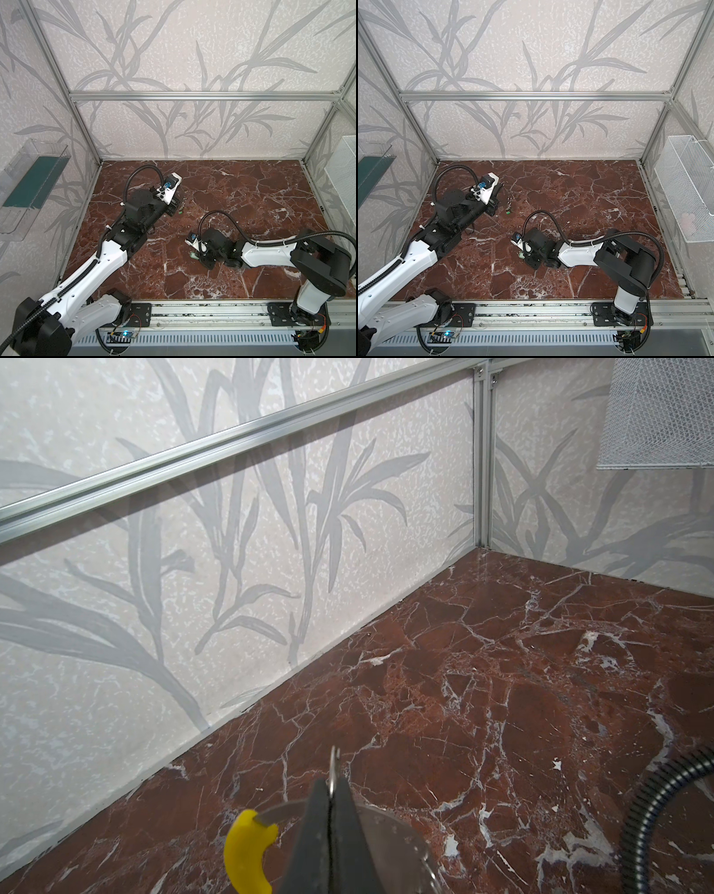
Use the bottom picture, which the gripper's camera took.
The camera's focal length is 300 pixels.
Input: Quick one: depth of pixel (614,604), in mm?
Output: Roughly 558 millimetres.
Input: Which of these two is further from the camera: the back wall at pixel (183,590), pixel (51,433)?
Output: The back wall at pixel (183,590).
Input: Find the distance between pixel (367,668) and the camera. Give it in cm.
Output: Roughly 56.5 centimetres.
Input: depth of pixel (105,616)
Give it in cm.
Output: Roughly 40.4 centimetres.
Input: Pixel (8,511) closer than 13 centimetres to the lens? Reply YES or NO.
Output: NO.
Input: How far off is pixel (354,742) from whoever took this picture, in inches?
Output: Roughly 17.8 inches.
